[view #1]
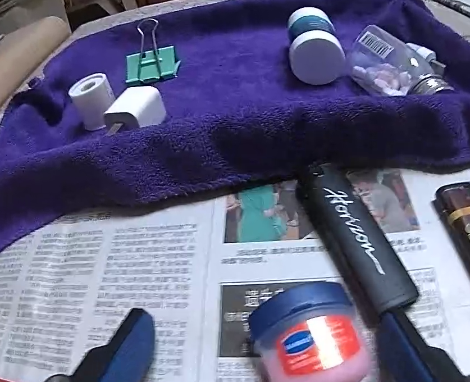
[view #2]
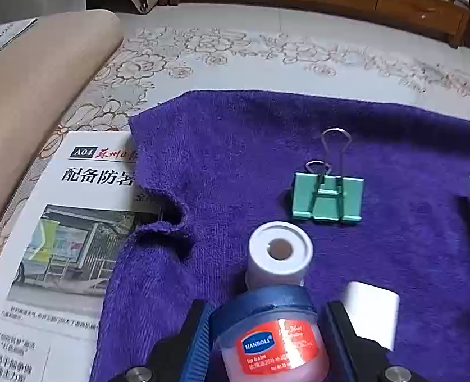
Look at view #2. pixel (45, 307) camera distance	16.1 centimetres
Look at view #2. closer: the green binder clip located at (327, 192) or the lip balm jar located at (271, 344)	The lip balm jar
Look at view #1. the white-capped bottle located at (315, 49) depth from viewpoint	20.3 centimetres
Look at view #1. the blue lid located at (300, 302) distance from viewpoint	10.3 centimetres
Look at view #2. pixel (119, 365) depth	11.3 centimetres
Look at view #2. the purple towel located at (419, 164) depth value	24.2 centimetres
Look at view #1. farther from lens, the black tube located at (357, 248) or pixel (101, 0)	Pixel (101, 0)
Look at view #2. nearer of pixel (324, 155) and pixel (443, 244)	Pixel (443, 244)
